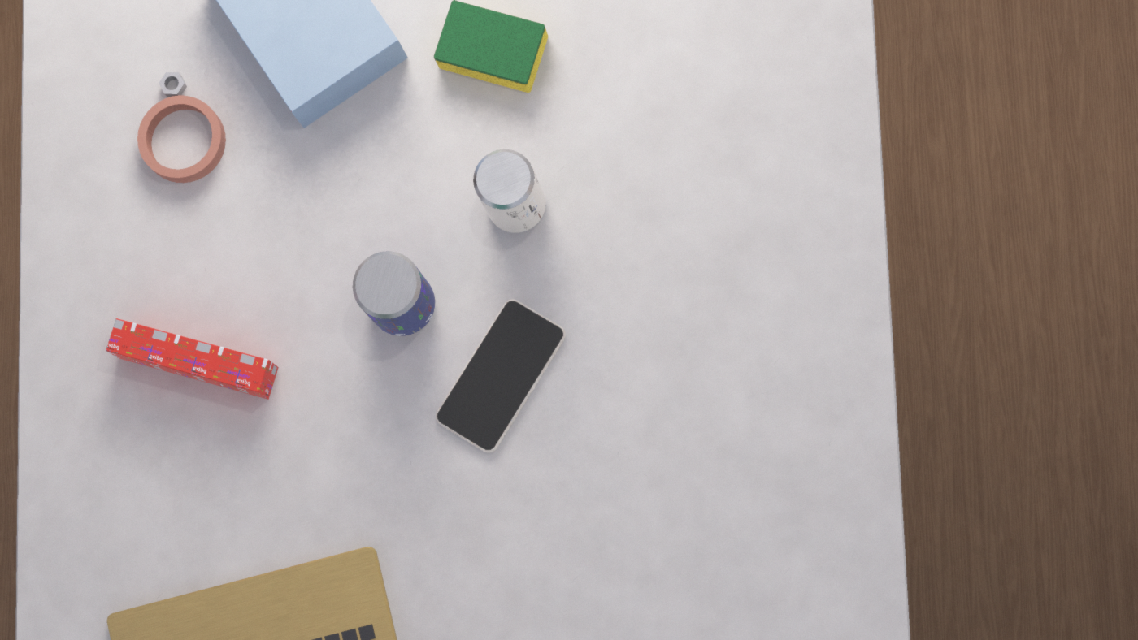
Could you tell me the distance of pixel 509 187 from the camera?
2581mm

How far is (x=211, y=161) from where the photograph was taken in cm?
272.2

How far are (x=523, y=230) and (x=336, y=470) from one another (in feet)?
1.10

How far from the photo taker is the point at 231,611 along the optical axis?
263.6 centimetres

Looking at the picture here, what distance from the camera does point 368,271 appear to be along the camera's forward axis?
2.59 m

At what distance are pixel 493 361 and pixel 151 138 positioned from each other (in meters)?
0.47

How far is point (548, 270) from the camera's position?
8.810ft

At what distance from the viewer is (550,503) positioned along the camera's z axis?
2637 mm

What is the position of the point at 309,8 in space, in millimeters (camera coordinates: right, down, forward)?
(-289, -346, 2697)

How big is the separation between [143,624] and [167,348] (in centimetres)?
30.2

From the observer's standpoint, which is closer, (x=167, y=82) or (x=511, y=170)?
(x=511, y=170)

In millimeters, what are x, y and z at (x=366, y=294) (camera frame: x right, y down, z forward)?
(-216, -27, 2586)

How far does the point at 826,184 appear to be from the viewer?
2673 mm

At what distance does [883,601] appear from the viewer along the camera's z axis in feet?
8.47

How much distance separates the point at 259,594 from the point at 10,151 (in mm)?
1285
